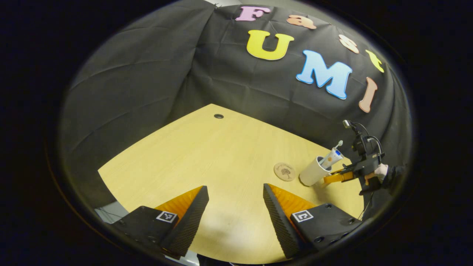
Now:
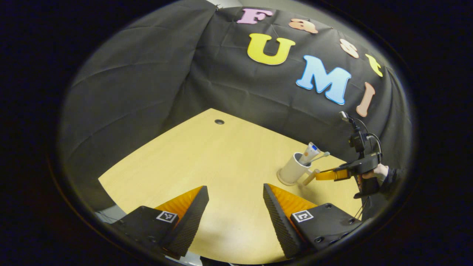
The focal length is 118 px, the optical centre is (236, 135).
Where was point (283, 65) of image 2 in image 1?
[282, 60]
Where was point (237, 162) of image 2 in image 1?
[233, 155]
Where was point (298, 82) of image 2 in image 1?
[298, 76]
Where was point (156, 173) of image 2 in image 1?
[152, 165]
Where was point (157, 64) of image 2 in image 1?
[158, 62]
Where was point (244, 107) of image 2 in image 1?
[244, 102]
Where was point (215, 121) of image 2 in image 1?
[214, 115]
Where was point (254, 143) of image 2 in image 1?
[252, 137]
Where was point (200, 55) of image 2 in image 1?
[200, 53]
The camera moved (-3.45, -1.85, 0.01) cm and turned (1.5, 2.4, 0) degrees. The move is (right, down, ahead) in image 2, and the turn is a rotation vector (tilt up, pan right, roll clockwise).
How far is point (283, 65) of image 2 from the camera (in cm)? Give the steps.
In image 1: (282, 60)
Lens distortion: too large to triangulate
Estimated depth ≈ 68.4 cm
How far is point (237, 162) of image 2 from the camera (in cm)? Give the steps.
In image 1: (233, 155)
Lens distortion: small
Without the rotation = (233, 155) rotated by (-1.5, -2.4, 0) degrees = (228, 158)
Disparity in x = 228 - 237 = -9 px, too small to triangulate
Estimated depth ≈ 43.9 cm
